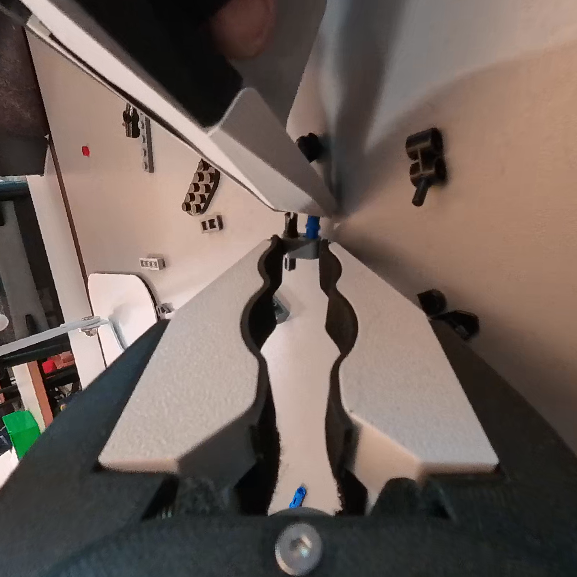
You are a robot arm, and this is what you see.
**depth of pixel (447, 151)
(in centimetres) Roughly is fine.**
approximately 11 centimetres

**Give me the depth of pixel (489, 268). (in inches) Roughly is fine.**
approximately 4 inches

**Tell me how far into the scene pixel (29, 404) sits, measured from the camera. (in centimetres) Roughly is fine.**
approximately 179 centimetres

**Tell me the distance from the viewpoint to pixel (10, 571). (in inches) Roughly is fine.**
approximately 2 inches

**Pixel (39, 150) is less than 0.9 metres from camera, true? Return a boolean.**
true

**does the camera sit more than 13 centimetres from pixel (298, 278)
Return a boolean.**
true

